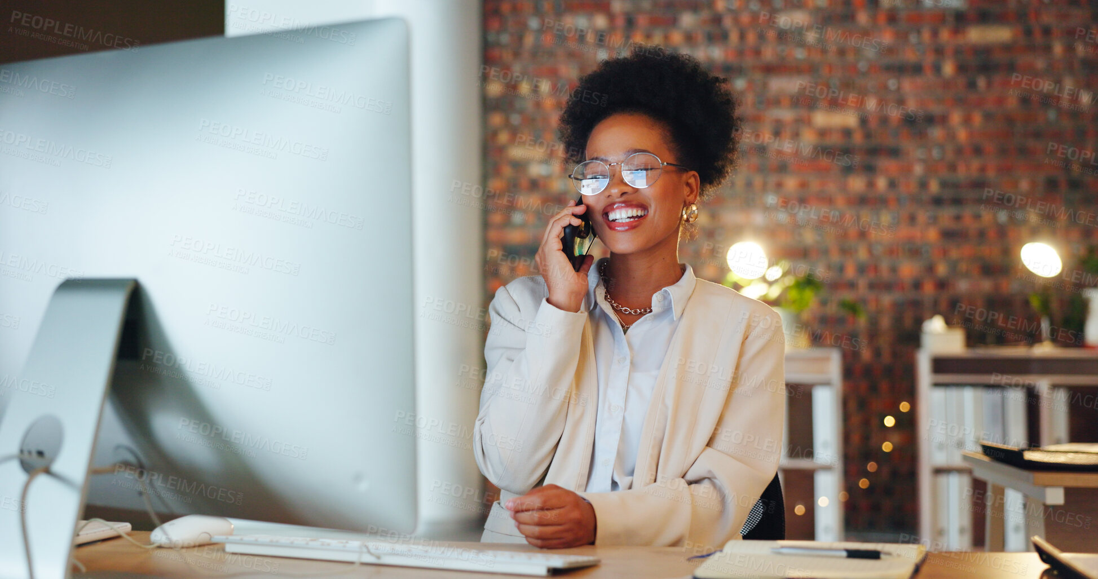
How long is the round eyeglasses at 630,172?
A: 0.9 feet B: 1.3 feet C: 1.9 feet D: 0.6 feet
D
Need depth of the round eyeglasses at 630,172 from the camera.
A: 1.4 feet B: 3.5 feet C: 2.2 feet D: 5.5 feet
D
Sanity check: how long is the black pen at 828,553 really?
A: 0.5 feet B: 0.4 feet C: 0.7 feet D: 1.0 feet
B
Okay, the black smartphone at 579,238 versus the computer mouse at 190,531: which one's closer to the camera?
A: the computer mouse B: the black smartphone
A
